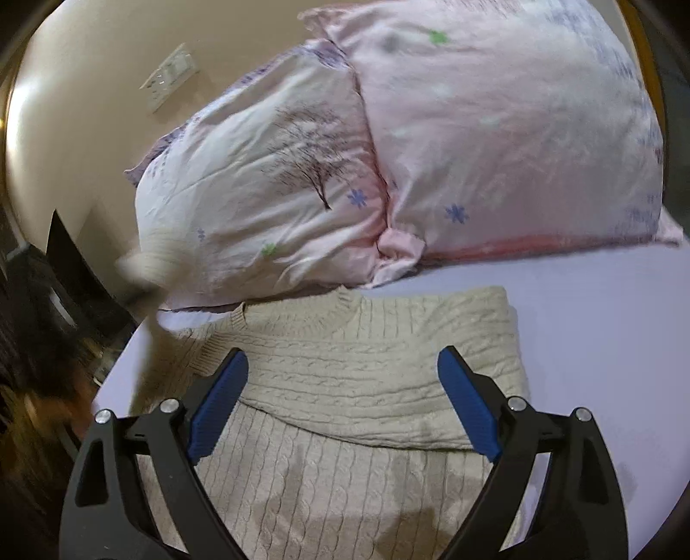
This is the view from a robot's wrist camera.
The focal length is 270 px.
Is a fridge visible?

no

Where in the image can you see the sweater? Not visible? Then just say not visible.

[345, 388]

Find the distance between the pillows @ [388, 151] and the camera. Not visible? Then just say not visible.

about 26.8 centimeters

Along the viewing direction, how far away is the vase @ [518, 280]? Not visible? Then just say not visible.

not visible

